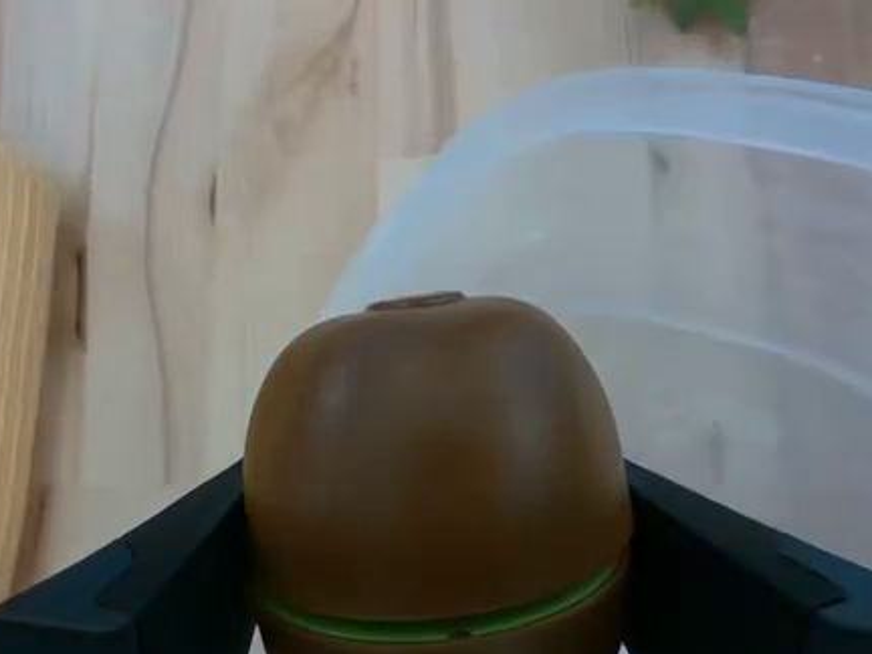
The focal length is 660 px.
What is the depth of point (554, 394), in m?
0.07
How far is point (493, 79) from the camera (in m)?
0.17
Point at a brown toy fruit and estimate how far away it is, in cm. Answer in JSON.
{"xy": [441, 503], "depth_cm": 7.0}
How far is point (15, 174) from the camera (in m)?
0.16
